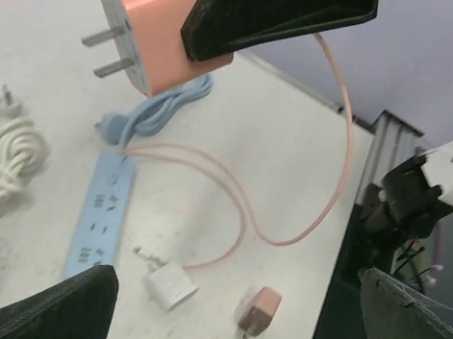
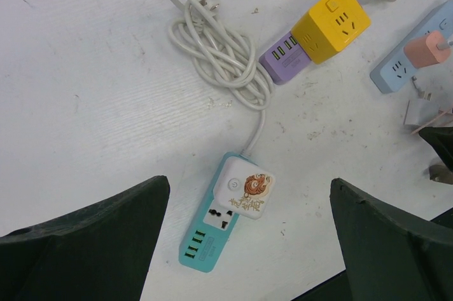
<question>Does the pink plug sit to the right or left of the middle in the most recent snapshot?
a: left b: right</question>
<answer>b</answer>
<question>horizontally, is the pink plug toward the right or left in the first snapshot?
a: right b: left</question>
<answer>b</answer>
